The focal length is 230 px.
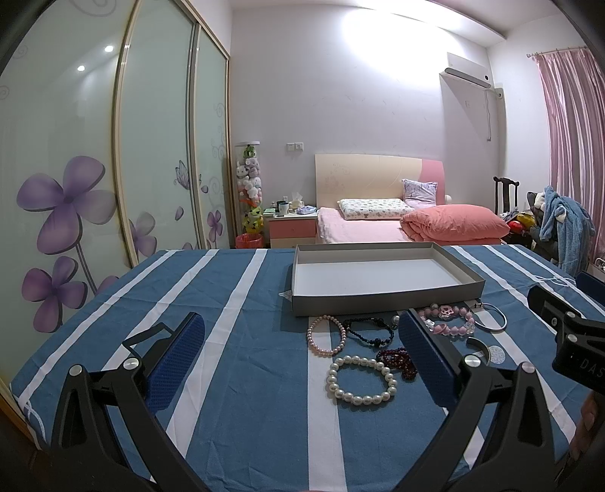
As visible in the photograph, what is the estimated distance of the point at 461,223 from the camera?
1180 mm

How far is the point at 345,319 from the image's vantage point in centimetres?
30.6

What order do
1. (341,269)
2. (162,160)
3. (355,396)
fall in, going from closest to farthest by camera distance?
(355,396)
(341,269)
(162,160)

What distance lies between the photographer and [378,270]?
1.446ft

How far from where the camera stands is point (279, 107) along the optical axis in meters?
2.08

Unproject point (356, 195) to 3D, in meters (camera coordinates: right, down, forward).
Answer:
(0.550, -0.508, 2.289)

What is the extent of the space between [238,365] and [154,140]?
4.116 feet

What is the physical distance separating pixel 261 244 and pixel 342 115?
1.54m

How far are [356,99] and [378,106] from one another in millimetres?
251

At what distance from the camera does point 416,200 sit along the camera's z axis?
7.088ft

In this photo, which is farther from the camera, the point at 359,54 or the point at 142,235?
the point at 359,54

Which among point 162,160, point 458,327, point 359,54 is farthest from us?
point 359,54

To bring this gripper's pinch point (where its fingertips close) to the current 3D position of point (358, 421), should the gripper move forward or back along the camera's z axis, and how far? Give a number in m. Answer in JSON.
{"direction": "forward", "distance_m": 0.029}

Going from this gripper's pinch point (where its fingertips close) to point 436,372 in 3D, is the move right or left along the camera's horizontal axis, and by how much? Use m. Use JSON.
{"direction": "right", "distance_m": 0.050}

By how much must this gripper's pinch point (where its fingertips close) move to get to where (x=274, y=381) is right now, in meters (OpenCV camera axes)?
(-0.027, 0.105, 0.079)

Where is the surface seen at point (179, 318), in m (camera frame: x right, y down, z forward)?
(-0.184, 0.110, 0.304)

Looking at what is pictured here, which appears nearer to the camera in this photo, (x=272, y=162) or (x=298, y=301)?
(x=298, y=301)

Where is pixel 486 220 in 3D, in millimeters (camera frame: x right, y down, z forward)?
(1191, -160, 1154)

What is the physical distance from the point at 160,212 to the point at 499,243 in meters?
2.14

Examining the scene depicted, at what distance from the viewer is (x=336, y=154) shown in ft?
7.21

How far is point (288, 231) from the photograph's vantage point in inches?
84.37

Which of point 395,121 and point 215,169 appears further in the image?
point 395,121

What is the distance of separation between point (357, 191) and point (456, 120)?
162.4cm

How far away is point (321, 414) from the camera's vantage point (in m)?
0.17

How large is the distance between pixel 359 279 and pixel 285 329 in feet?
0.59

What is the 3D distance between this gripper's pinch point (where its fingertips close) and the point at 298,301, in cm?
17.9

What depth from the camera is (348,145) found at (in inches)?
86.98
